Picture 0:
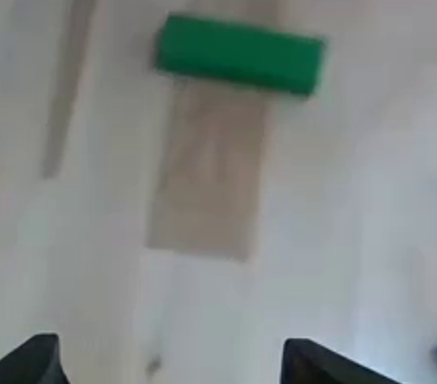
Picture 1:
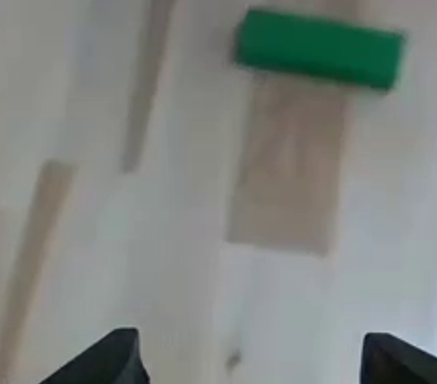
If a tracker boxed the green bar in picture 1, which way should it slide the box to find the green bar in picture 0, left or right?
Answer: left
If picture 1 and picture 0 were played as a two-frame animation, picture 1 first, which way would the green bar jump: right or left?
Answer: left
